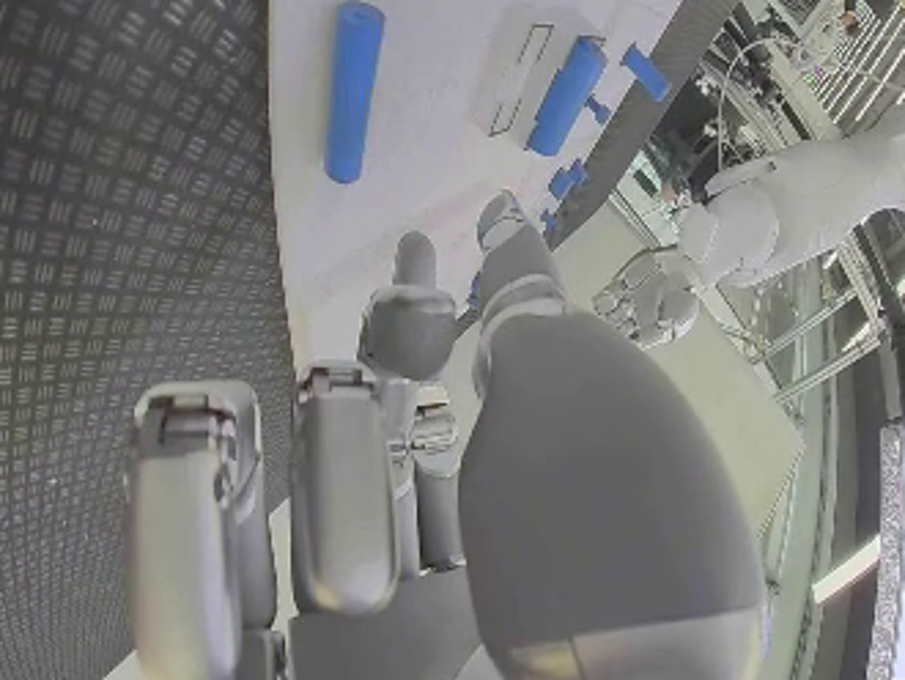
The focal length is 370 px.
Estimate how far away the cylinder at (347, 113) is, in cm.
10.4
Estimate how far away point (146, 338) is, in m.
0.111
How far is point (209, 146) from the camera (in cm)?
9.1
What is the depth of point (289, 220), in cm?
13.7
